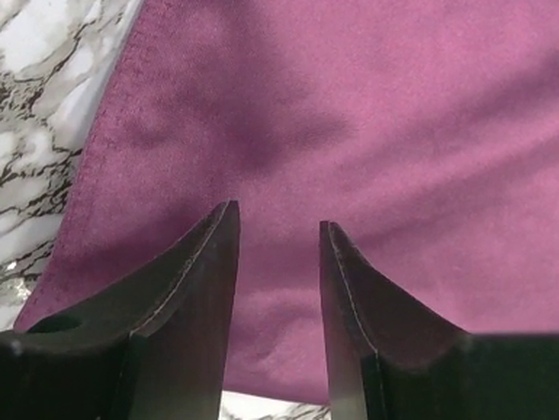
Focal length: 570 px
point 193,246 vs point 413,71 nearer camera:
point 193,246
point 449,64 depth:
18.6 cm
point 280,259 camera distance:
18.7 cm
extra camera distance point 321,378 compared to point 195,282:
11.1 cm
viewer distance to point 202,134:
16.4 cm
